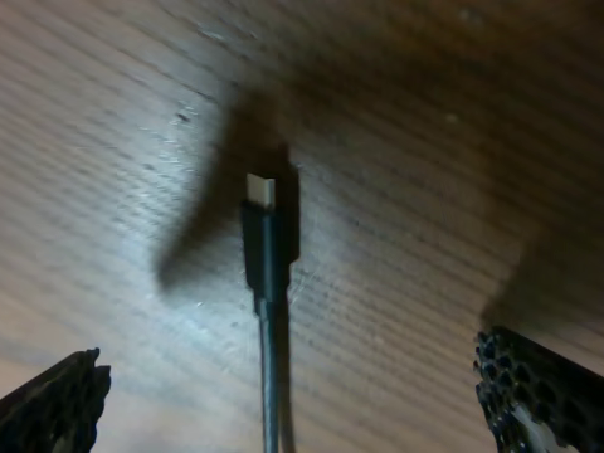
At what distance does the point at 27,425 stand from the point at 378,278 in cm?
7.6

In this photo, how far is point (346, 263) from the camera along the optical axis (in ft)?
0.32

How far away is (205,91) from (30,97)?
4.2cm

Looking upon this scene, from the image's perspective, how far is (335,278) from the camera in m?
0.10

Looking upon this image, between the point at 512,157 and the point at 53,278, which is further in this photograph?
the point at 53,278

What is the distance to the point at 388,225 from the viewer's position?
0.300 ft

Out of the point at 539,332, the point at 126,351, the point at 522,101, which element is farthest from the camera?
the point at 126,351

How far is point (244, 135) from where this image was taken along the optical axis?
87 millimetres

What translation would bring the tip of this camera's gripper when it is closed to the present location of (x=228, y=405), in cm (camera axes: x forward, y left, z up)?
(3.1, 1.6, -2.2)

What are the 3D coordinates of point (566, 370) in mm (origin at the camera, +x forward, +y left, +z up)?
(74, -46, -25)

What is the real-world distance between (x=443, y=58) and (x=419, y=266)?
0.04 m

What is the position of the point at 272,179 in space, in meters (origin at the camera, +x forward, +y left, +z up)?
(0.088, 0.006, 0.010)

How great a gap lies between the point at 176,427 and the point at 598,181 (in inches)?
5.34

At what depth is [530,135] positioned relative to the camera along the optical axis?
3.17 inches

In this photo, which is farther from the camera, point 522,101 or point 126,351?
point 126,351

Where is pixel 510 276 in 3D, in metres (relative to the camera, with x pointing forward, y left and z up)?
(0.094, -0.046, -0.011)

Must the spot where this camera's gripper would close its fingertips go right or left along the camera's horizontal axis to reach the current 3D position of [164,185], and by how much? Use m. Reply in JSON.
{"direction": "left", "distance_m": 0.026}

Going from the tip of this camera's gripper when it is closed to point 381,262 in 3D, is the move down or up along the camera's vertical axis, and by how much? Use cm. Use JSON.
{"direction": "up", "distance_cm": 2.6}

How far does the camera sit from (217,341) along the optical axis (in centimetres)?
11.5

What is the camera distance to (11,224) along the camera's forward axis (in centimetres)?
10.5

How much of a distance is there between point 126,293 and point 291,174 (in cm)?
6.0

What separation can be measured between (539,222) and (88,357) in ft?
0.34

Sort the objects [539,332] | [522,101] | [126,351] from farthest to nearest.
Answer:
[126,351] → [539,332] → [522,101]

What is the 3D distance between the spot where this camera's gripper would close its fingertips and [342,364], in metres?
0.02

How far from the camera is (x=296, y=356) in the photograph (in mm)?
112

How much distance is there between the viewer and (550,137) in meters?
0.08
